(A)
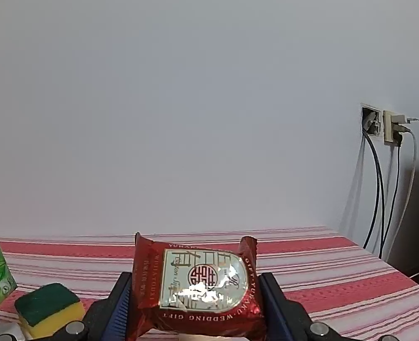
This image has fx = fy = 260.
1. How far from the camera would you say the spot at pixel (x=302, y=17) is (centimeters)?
about 49.0cm
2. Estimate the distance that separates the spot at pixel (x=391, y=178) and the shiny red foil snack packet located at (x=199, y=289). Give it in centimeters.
about 75.2cm
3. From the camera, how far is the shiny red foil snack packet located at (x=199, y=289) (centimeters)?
about 8.8cm
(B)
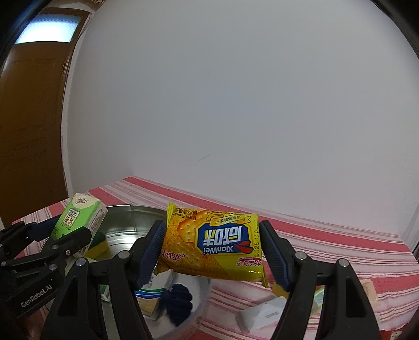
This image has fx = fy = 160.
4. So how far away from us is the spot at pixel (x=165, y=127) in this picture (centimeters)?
about 56.9cm
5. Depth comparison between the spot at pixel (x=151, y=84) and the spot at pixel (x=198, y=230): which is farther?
the spot at pixel (x=151, y=84)
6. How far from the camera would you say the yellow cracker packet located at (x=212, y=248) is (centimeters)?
about 10.1cm
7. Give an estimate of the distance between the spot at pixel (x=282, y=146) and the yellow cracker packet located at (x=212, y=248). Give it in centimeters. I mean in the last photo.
about 40.6cm
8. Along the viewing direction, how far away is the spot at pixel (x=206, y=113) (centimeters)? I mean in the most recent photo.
about 48.9cm
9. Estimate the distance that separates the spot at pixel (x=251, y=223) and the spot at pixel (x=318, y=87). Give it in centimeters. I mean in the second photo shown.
about 46.1cm
